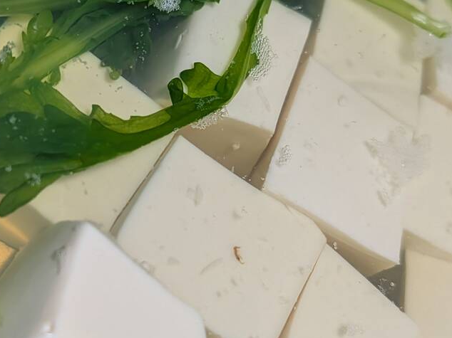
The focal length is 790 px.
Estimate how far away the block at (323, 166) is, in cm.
17.9
